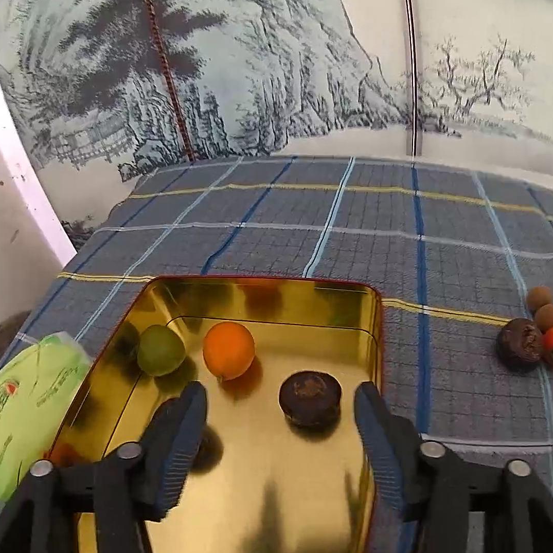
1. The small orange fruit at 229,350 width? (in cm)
Around 3.5 centimetres, I'd say.
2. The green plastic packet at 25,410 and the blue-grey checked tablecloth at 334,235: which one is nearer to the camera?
The nearer one is the green plastic packet.
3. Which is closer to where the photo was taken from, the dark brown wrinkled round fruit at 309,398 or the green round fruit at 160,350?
The dark brown wrinkled round fruit, I think.
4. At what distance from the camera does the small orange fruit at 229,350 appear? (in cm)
Maybe 20.2 centimetres.
